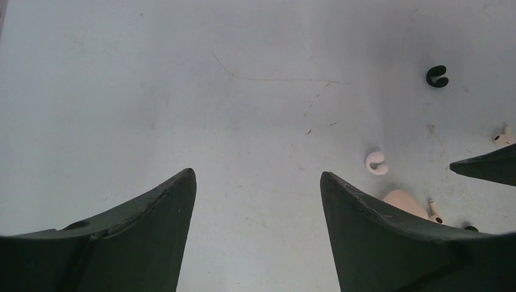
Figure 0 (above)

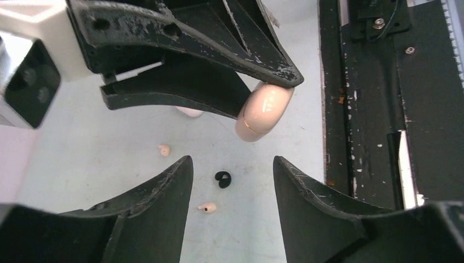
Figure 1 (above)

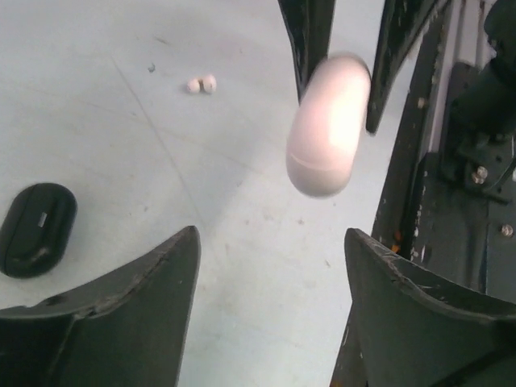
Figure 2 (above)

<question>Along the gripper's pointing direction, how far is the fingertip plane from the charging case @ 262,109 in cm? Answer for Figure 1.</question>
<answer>Approx. 1.7 cm</answer>
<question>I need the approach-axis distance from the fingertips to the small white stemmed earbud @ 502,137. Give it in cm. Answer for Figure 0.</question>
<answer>Approx. 13.1 cm</answer>
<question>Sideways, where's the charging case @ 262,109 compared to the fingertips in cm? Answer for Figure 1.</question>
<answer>Right: 2.0 cm</answer>
